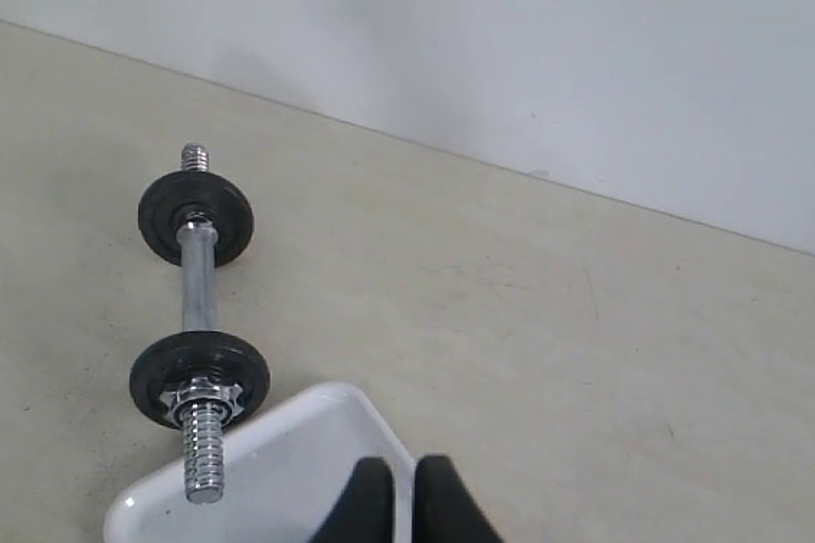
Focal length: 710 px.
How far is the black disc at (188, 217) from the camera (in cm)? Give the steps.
Physical size ≈ 9.0 cm
Edge pixels: (138, 216), (252, 219)
Apparent size = √((252 - 138)² + (219 - 216)²) = 114 px
Depth = focal length · physical size / apparent size = 710 · 9.0 / 114 = 56.1 cm
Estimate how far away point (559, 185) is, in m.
0.684
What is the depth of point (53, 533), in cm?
48.4
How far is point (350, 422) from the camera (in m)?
0.525
